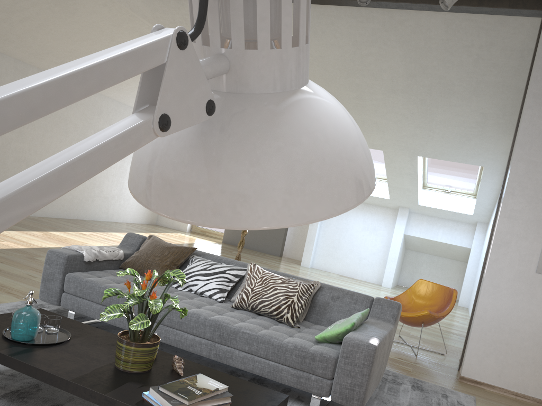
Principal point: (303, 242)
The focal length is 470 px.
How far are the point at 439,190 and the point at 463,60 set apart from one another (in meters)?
4.04

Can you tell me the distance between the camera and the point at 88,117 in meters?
9.97

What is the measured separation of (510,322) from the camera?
4.11 m

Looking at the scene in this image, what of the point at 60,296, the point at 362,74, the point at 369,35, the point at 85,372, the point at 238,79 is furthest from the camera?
the point at 362,74

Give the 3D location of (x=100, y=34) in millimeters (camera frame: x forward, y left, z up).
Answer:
(7845, 3394, 3475)

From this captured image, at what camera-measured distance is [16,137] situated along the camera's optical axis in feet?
28.1

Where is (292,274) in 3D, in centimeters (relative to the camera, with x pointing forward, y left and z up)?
(887, 21, -61)

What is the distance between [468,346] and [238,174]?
4.37 meters

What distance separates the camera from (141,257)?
12.7 ft

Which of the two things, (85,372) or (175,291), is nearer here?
(85,372)

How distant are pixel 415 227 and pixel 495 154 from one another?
3.03 metres

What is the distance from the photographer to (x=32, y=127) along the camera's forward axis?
881cm

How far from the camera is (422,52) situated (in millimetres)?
5594

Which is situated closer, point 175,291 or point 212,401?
point 212,401

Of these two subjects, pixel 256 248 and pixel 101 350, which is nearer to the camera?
pixel 101 350

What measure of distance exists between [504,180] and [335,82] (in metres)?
3.14

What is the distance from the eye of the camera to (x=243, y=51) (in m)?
0.24

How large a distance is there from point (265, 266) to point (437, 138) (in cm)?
398

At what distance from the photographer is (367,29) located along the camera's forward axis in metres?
5.55

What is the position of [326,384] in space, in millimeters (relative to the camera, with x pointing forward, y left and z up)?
(2782, -138, -843)

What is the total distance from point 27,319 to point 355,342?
1.69 m

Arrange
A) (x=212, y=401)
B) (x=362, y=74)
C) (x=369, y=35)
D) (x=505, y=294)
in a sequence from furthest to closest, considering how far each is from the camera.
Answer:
(x=362, y=74) > (x=369, y=35) > (x=505, y=294) > (x=212, y=401)

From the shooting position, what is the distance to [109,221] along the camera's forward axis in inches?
443
